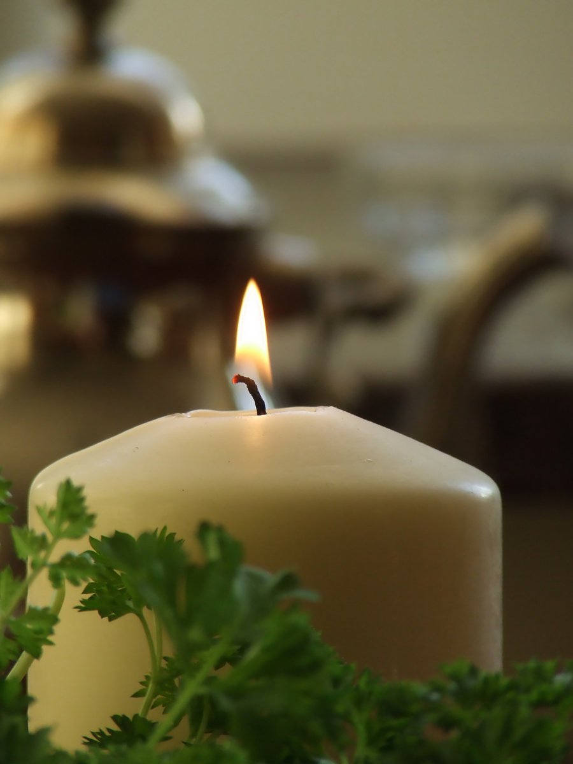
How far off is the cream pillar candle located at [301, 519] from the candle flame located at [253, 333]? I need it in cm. 5.9
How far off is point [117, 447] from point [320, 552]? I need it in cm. 3.5
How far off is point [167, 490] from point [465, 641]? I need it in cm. 4.6
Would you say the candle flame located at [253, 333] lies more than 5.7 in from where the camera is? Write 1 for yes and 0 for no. 1
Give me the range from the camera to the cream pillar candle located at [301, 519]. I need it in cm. 22.4
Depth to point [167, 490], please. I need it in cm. 22.6
